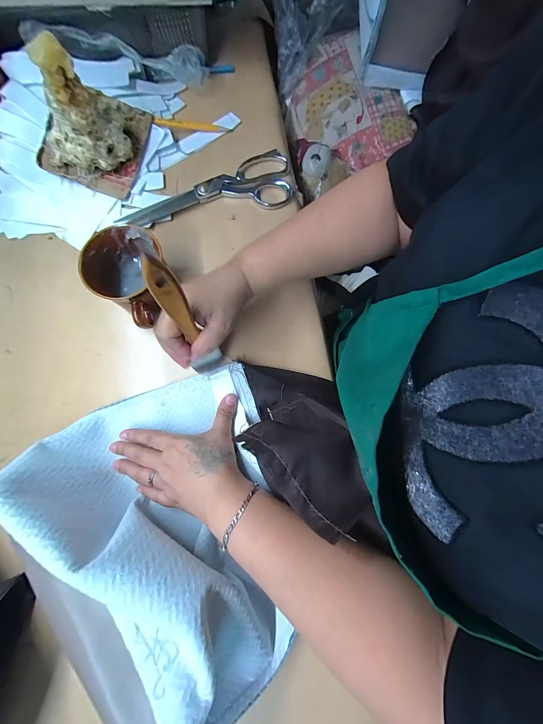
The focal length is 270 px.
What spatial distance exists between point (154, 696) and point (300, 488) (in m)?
0.189

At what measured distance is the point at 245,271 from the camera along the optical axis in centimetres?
27.0

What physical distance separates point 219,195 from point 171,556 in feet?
1.364

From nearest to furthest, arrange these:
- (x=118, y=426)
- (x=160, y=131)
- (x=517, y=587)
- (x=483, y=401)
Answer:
1. (x=517, y=587)
2. (x=483, y=401)
3. (x=118, y=426)
4. (x=160, y=131)

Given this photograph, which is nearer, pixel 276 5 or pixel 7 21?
pixel 7 21

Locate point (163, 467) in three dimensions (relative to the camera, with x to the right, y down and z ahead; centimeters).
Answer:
(-10.9, 10.6, 27.8)

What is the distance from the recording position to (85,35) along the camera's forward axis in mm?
355

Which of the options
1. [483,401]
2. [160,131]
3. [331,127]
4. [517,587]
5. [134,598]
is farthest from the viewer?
[331,127]

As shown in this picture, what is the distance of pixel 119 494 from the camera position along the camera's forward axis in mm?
297

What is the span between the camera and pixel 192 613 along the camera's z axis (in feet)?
0.681

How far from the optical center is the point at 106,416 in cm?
31.9

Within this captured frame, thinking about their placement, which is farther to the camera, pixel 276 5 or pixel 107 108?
pixel 276 5

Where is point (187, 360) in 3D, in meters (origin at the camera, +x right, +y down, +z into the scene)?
(-0.086, -0.002, 0.280)

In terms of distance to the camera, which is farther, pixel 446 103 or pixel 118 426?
pixel 446 103

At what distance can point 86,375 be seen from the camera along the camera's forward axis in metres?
0.338

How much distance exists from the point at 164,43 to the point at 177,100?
58 mm

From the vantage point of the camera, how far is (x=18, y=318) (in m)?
0.352

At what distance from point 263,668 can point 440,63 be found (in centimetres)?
71.0

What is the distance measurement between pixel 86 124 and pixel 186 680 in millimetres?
542

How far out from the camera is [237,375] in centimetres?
33.0

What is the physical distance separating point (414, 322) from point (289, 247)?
145 millimetres

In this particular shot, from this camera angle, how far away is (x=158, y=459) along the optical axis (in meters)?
0.283

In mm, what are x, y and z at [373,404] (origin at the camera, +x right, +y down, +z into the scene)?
(64, 27, 172)
